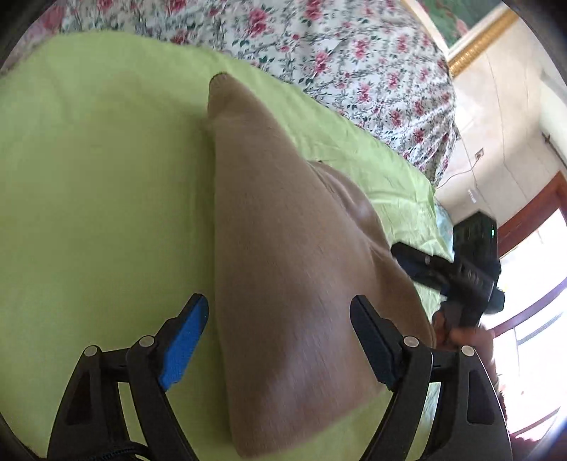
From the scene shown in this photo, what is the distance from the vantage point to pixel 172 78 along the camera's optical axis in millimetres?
205

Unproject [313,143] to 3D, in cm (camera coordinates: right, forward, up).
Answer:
(5.6, 33.9, 15.7)

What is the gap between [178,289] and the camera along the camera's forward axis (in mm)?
130

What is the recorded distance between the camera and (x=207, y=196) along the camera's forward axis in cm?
17.6

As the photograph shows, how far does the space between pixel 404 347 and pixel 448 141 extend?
91.0cm

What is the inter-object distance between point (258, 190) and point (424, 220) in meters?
0.597

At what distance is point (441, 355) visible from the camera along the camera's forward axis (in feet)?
0.189

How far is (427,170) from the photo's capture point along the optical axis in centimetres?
68.9

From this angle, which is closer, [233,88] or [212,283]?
[212,283]

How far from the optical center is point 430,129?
1.744ft

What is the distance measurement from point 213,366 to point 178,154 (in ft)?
0.579

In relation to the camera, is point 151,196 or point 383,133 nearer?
point 151,196

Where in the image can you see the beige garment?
(284, 248)

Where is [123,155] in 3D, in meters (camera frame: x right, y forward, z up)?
(-0.132, 0.140, 0.070)

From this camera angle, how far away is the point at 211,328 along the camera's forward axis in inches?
5.28

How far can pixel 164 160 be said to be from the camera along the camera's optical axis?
162 mm

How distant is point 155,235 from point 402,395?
159 millimetres

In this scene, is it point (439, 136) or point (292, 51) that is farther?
point (439, 136)
